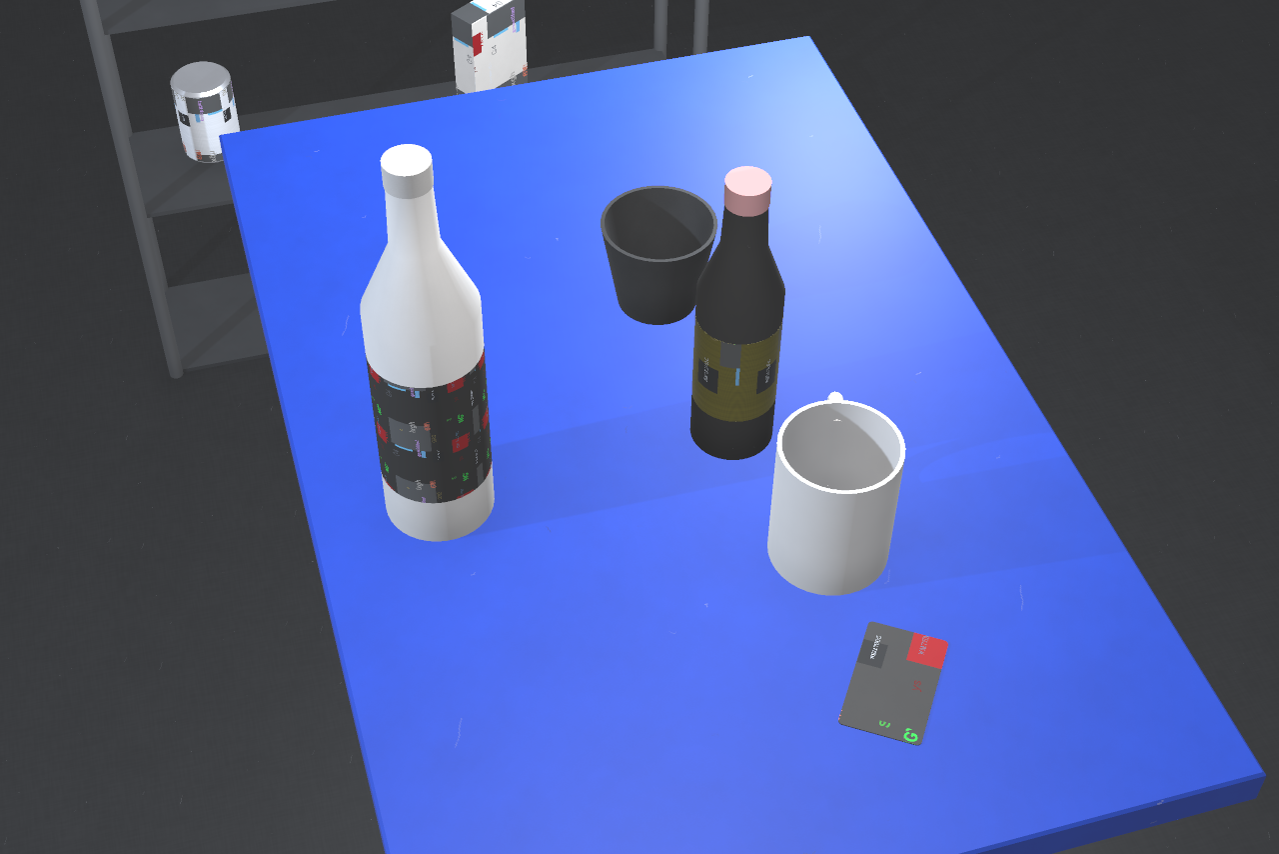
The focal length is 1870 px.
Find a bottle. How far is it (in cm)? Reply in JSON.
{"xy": [426, 365], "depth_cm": 116.3}
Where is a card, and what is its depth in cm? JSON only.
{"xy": [893, 683], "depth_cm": 120.7}
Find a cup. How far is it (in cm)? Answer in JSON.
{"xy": [657, 236], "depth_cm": 145.6}
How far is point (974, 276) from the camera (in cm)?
268.1
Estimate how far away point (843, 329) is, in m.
1.435
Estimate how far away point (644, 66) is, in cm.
166.6
